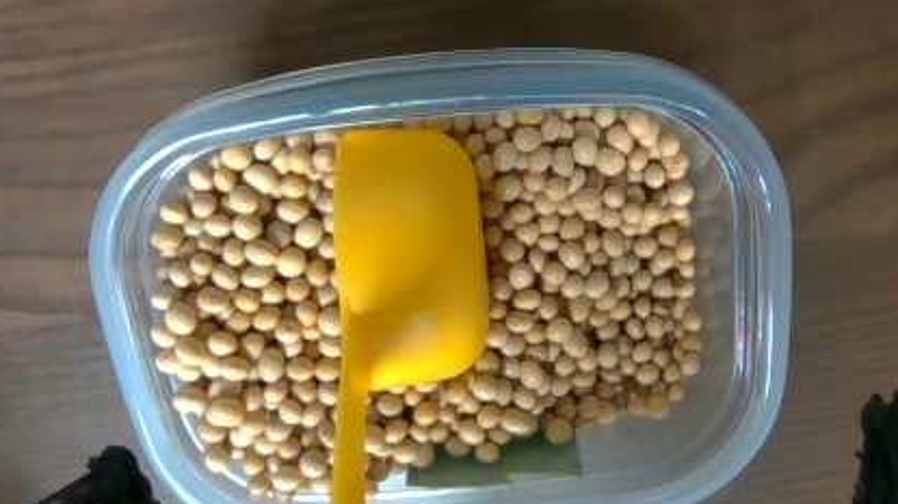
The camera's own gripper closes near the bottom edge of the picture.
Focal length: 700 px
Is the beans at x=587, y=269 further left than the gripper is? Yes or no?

no

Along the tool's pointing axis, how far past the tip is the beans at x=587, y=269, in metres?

approx. 0.095 meters

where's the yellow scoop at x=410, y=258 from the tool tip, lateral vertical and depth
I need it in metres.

left 0.016 meters, up 0.004 meters, forward 0.068 meters

